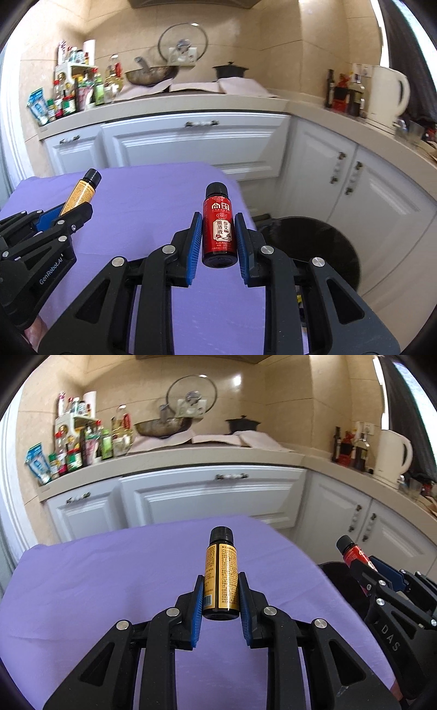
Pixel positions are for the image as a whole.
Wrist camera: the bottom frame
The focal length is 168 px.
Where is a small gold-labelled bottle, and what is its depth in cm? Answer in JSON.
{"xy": [221, 573], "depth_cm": 10.7}
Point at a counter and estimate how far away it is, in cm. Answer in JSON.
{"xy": [191, 456], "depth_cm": 52.2}
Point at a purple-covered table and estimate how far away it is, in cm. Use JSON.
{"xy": [109, 573], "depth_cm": 25.4}
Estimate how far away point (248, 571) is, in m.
0.278
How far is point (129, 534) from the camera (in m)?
0.356
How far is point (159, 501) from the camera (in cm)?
54.5
